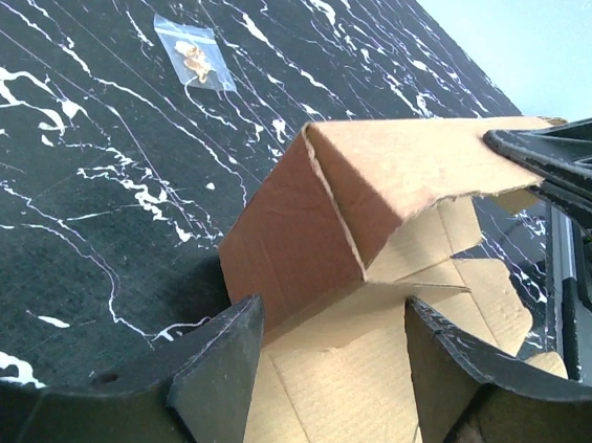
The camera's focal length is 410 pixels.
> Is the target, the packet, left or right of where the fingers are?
To center on the packet, the arm must translate left.
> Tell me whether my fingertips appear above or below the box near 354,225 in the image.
The fingertips appear below the box near 354,225 in the image.
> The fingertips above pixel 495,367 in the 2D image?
Yes.
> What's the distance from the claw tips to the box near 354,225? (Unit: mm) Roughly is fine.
Measured at the fingertips, my distance to the box near 354,225 is 41 mm.
